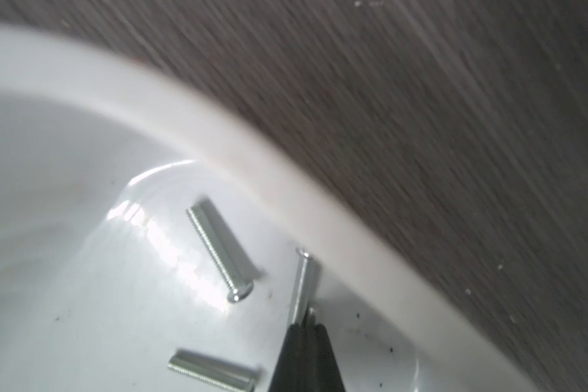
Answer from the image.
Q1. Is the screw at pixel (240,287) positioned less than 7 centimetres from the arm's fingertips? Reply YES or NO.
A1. YES.

